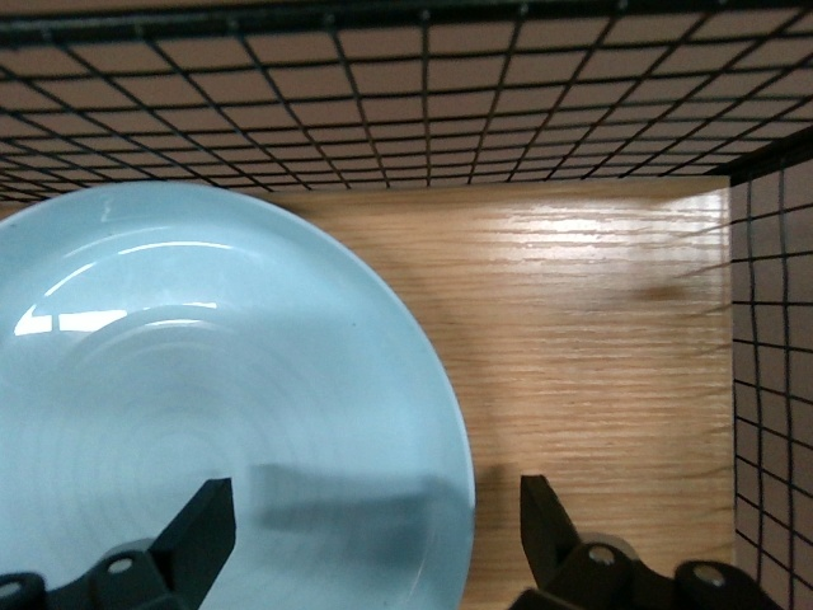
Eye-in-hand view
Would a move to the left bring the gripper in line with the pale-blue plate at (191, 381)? Yes.
